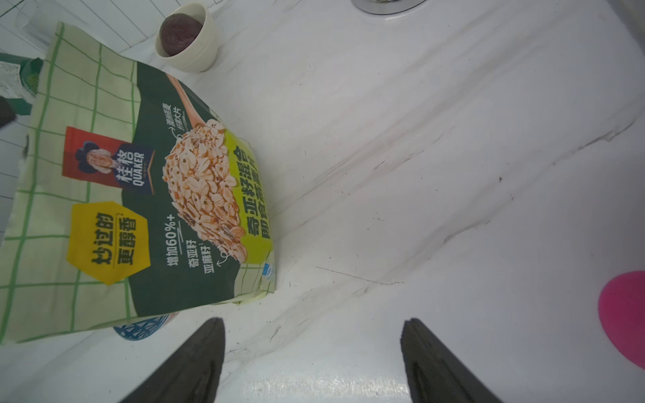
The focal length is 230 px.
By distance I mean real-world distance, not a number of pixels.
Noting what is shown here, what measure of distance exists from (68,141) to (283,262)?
21.2cm

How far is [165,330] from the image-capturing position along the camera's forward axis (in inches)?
12.08

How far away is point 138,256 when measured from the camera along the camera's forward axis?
0.155 metres

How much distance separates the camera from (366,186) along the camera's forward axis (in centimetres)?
27.9

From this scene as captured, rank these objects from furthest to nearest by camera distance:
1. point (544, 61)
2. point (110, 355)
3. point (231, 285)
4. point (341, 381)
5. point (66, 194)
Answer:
point (110, 355), point (544, 61), point (341, 381), point (231, 285), point (66, 194)

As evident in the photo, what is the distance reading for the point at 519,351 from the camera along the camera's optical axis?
0.200 metres

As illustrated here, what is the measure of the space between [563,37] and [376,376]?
40.9cm

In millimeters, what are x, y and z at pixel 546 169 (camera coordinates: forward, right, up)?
(230, 237, 31)

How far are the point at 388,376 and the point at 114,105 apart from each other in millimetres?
332

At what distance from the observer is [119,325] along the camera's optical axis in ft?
0.453

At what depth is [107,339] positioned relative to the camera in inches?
13.02

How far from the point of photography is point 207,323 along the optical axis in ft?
0.272

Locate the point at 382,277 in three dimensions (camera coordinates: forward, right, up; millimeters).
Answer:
(247, 74, -78)

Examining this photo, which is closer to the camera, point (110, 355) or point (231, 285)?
point (231, 285)

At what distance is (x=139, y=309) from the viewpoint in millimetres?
147

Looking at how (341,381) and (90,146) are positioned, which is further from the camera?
(341,381)

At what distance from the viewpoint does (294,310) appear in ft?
0.868

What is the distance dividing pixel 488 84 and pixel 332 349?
0.338 metres

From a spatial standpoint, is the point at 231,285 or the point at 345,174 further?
the point at 345,174

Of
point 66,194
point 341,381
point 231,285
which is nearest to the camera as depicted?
point 66,194

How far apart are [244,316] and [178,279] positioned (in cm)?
13.5

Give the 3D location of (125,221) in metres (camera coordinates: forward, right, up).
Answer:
(0.156, -0.131, -0.013)

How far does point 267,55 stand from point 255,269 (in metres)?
0.341
